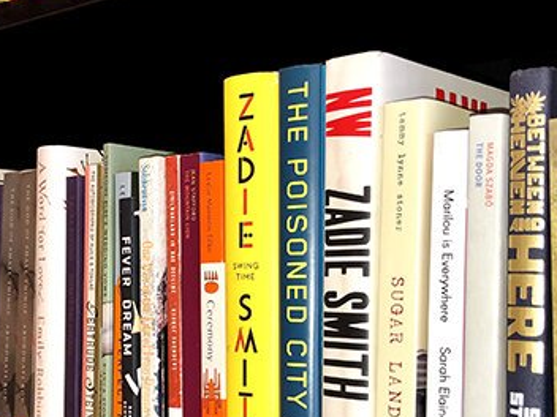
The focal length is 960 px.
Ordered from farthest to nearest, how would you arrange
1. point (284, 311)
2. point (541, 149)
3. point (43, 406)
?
point (43, 406) → point (284, 311) → point (541, 149)

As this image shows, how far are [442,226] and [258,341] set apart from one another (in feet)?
0.47

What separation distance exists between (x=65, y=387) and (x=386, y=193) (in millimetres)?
312

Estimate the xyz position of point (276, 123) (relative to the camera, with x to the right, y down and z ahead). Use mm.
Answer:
(-2, -52, 602)

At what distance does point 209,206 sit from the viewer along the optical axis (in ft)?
2.10

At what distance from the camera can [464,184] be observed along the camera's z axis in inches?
20.5

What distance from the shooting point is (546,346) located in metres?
0.49

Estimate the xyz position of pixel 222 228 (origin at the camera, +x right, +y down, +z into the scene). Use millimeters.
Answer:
(-37, 13, 628)

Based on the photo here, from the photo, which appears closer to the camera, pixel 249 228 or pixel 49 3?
pixel 249 228

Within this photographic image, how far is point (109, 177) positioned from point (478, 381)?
0.32m

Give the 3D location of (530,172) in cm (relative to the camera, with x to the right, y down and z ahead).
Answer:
(13, -2, 50)

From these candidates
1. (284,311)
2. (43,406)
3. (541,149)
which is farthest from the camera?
(43,406)

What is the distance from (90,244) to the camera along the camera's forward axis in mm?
714

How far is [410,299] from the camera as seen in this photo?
1.74ft

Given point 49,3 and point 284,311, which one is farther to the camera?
point 49,3

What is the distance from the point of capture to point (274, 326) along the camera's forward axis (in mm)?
590

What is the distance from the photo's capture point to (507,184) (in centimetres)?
51

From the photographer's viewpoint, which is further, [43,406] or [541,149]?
[43,406]

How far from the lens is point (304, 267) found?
1.90 feet

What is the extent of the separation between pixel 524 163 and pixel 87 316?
1.16 ft

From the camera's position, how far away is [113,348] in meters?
0.68

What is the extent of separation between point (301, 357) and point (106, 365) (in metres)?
0.18

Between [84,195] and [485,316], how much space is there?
0.34 metres
